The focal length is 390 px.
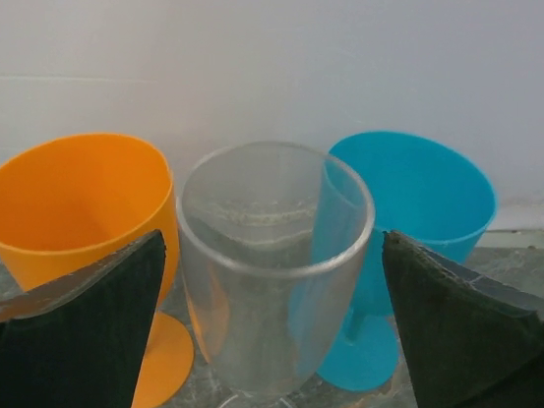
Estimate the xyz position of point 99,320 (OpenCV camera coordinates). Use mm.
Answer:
(-42, 29, 94)

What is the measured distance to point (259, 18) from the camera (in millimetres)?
254

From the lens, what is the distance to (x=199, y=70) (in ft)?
0.905

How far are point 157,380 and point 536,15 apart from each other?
1.207 ft

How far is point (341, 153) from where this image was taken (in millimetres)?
208

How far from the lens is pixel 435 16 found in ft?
0.851

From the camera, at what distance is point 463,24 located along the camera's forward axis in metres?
0.264

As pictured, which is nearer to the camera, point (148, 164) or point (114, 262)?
point (114, 262)

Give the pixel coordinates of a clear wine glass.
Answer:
(274, 266)

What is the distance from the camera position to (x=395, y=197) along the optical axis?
0.755 ft

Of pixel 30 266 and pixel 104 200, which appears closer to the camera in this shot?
pixel 30 266

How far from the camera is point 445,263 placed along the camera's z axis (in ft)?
0.359

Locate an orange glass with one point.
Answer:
(71, 216)

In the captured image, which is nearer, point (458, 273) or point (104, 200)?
point (458, 273)

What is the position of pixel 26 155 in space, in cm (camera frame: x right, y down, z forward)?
(-11.9, -2.3, 18.5)

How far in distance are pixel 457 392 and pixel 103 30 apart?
278 mm

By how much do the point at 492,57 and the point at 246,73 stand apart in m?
0.185

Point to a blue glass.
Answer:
(414, 216)

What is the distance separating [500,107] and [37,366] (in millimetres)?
351

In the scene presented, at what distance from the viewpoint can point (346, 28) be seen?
0.261 m
